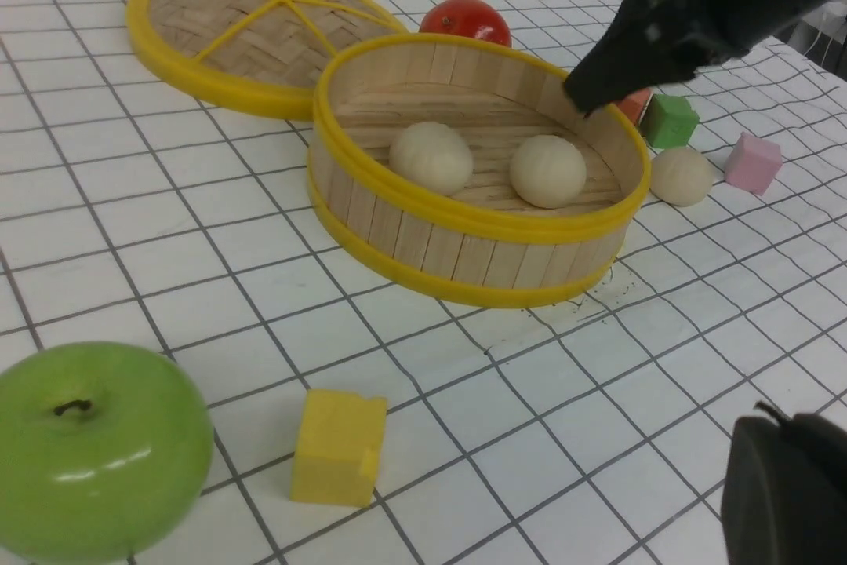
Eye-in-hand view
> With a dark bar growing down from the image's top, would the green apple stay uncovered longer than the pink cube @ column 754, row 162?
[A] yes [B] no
[A] yes
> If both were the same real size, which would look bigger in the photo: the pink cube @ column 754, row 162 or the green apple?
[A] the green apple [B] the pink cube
[A] the green apple
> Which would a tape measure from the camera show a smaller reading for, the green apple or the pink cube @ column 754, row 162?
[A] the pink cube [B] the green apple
[B] the green apple
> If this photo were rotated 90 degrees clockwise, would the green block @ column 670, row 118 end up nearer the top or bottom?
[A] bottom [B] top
[A] bottom
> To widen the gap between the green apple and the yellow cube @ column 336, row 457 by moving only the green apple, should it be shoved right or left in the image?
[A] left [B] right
[A] left
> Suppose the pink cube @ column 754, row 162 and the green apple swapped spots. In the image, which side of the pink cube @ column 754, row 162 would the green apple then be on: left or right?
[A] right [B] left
[A] right
